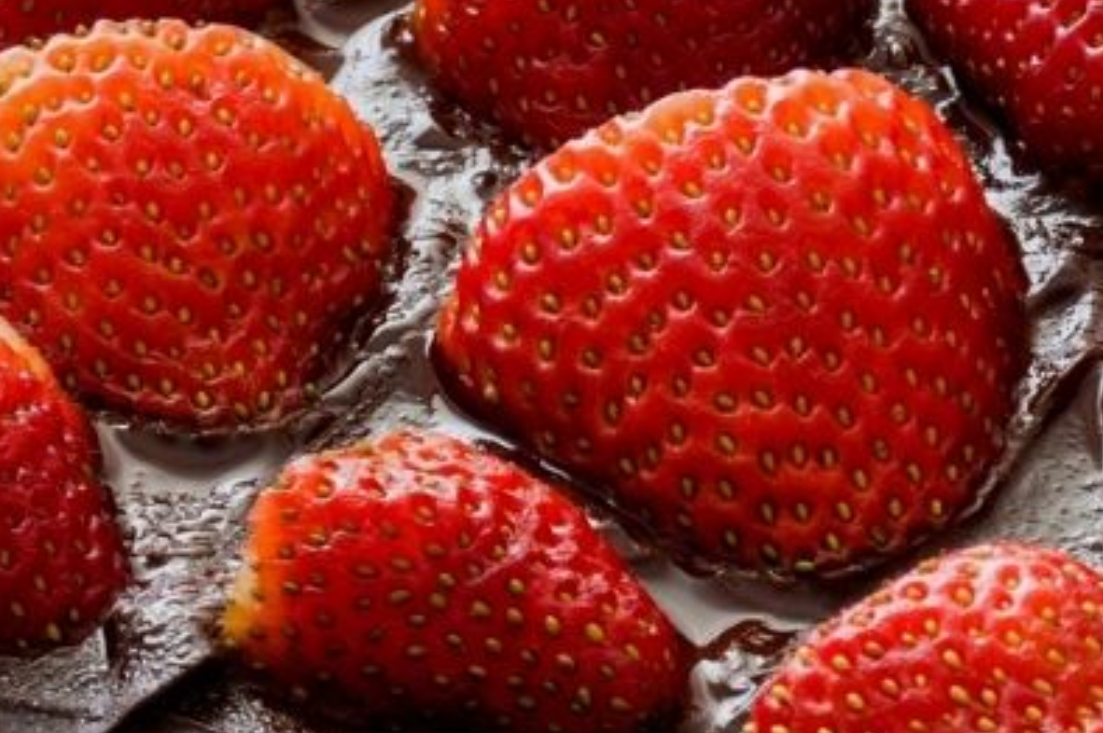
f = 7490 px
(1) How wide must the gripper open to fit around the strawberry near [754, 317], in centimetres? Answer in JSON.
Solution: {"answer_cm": 3.3}
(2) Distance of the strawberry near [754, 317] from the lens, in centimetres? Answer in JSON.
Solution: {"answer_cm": 49.4}
